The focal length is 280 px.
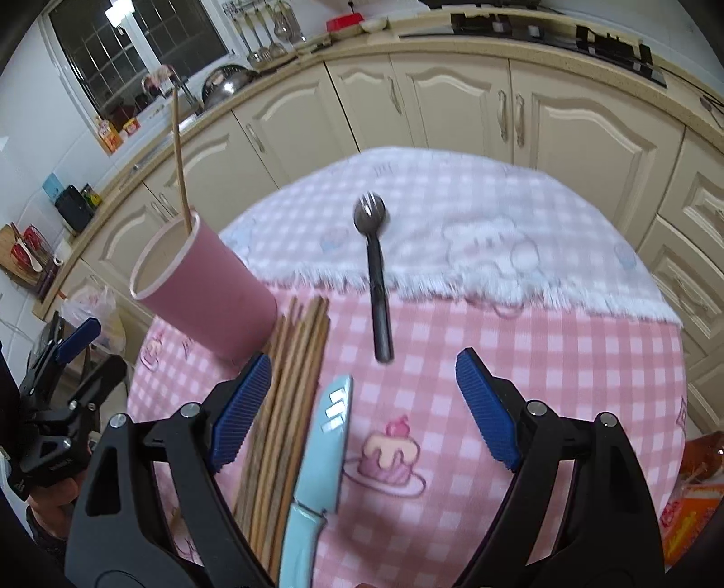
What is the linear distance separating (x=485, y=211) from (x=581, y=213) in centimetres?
9.8

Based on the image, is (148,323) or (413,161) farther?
(148,323)

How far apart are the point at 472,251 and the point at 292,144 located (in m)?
1.084

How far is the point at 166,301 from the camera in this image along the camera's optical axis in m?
0.151

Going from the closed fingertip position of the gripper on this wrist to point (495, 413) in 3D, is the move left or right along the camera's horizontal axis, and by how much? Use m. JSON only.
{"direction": "right", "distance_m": 0.040}

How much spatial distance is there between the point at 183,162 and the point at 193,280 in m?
0.971

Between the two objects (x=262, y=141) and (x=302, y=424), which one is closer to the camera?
(x=302, y=424)

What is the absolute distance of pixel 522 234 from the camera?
20.5 centimetres

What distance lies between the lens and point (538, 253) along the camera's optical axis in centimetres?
19.1

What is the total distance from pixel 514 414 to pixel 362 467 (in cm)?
12.1

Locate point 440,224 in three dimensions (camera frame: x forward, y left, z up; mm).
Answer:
(240, -68, 49)

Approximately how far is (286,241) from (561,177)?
0.635m

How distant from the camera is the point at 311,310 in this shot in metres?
0.225

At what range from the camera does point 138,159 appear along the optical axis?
3.379ft

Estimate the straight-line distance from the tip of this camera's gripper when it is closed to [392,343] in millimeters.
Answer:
66

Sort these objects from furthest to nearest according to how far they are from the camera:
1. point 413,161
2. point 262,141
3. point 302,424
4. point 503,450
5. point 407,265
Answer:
point 262,141
point 413,161
point 407,265
point 302,424
point 503,450

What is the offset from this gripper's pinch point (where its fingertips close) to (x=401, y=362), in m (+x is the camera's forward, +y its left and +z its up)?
(0.055, -0.024, -0.020)

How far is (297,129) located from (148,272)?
106.0 centimetres

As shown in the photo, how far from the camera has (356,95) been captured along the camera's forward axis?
3.087 feet

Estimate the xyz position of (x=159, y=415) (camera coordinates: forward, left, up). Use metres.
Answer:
(0.210, 0.219, -0.146)

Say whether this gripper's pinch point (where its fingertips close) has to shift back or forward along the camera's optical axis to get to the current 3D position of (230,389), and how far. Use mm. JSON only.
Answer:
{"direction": "back", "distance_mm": 47}

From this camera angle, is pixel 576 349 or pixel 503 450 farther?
pixel 576 349

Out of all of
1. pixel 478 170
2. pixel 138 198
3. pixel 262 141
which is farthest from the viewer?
pixel 262 141

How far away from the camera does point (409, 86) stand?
71.1cm

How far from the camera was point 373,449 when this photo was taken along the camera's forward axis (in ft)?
0.505

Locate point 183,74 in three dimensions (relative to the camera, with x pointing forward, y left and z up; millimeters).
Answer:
(993, 1015, 1142)

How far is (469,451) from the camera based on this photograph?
0.135 meters
